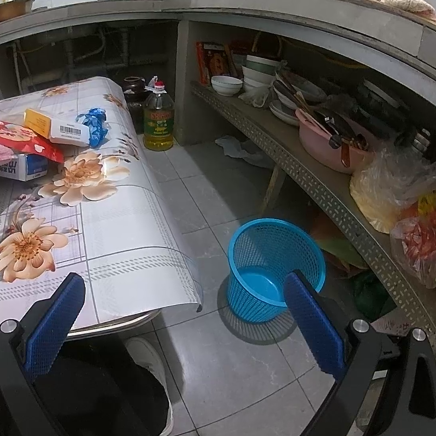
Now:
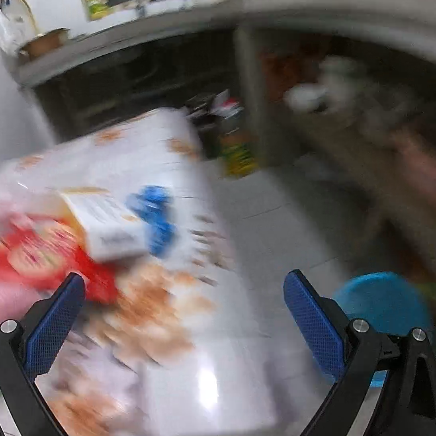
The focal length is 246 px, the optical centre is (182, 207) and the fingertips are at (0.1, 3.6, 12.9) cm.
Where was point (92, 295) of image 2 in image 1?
[48, 159]
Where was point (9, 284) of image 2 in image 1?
out of view
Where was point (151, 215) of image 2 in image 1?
[92, 122]
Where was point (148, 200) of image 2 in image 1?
[91, 115]
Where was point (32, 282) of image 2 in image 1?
[8, 144]
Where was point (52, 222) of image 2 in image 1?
[17, 125]
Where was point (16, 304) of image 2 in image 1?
out of view
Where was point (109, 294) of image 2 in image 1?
[59, 162]
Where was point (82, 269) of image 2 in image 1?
[42, 145]
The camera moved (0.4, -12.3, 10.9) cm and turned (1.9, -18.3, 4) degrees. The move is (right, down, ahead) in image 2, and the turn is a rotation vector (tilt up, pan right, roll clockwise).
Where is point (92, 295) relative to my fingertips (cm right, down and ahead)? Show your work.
Match in image 1: (48, 159)
Lens distortion: too large to triangulate
Depth: about 20.3 cm
Right of the camera: about -8.2 cm
Down from the camera: about 8.0 cm
Offset = (right, down, depth) - fingertips = (-8.2, 8.0, 20.3) - (0.1, 3.6, 12.9) = (-8.3, 4.4, 7.4) cm
Between the fingers? no
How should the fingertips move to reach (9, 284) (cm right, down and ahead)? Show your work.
Match in image 1: out of view, so can't triangulate
Depth: about 16.9 cm
Right of the camera: about -15.2 cm
Down from the camera: about 6.7 cm
Offset = (right, down, depth) - fingertips = (-15.2, 6.7, 16.9) - (0.1, 3.6, 12.9) = (-15.3, 3.1, 4.0) cm
Between the fingers? no
